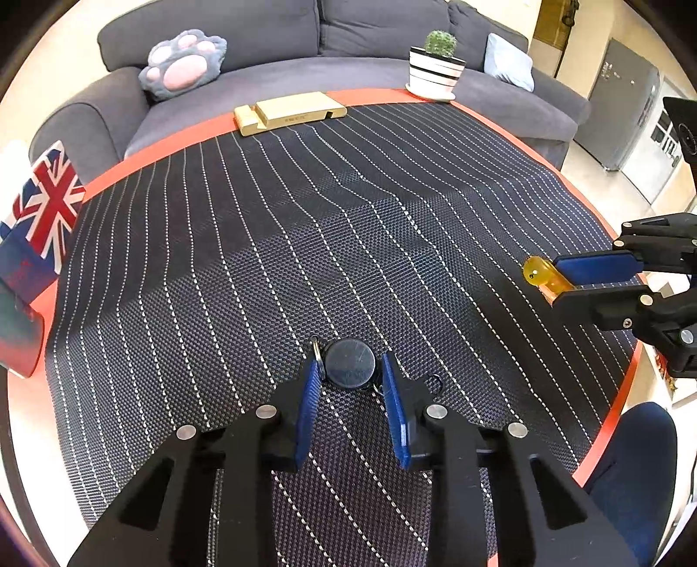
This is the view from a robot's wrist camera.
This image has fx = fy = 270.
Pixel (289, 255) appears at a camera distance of 15.2 cm.
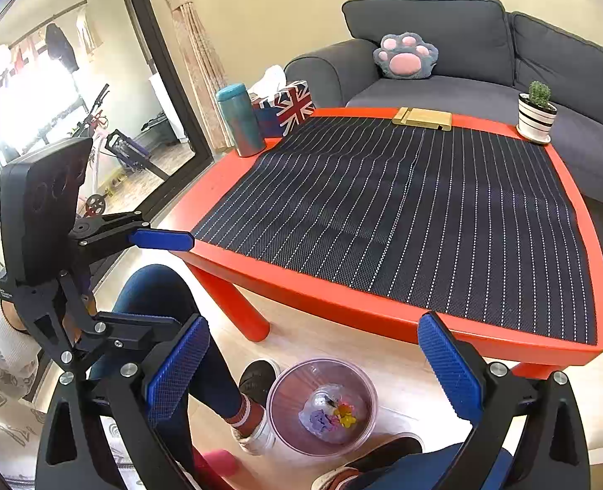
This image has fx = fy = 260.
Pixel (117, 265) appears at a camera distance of 126.0 cm.
